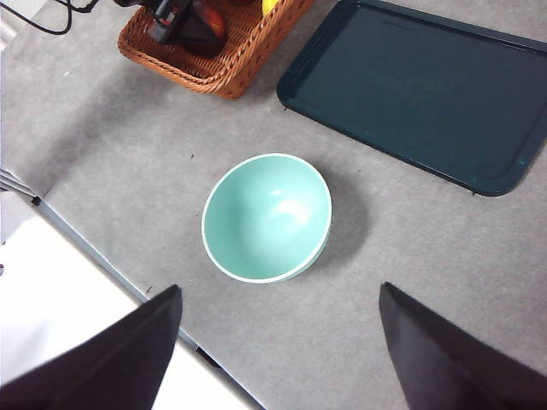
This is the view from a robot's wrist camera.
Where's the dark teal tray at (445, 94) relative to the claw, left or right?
right

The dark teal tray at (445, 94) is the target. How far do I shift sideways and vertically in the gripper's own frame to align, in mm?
right by 162 millimetres and up by 35 millimetres

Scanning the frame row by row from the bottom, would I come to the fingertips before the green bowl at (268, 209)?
yes

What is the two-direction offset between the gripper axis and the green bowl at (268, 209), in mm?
left by 12 millimetres and down by 77 millimetres

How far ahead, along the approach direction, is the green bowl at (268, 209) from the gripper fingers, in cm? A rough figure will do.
around 26 centimetres

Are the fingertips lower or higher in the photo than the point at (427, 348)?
higher

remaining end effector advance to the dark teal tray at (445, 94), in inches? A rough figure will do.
around 11 inches

